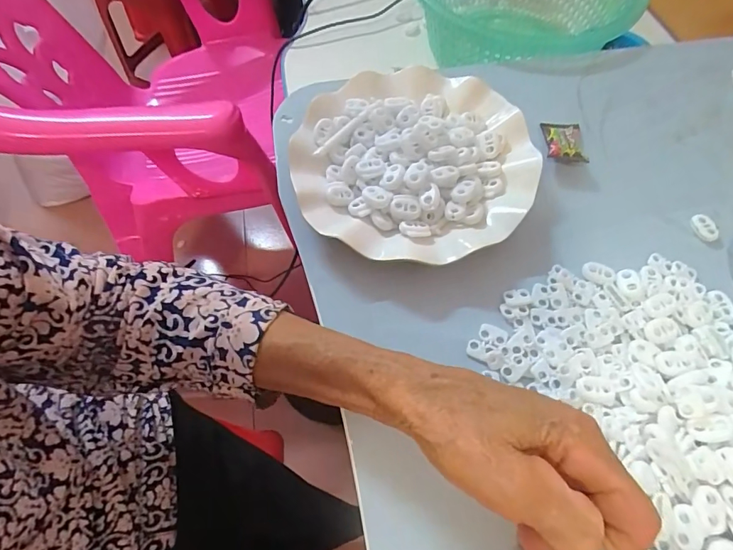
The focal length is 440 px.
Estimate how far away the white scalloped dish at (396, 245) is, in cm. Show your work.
Opposite edges: (289, 164), (542, 164)
Physical span: about 19.4 cm
Span in pixels = 542 - 289 = 253 px
Distance = focal length * physical span / span in pixels = 440 * 19.4 / 253 = 33.7 cm
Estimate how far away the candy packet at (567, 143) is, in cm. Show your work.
Opposite edges: (540, 123), (588, 162)
Physical span: about 5.0 cm
Span in pixels = sqrt((588 - 540)^2 + (162 - 123)^2) = 62 px
Distance = focal length * physical span / span in pixels = 440 * 5.0 / 62 = 35.5 cm
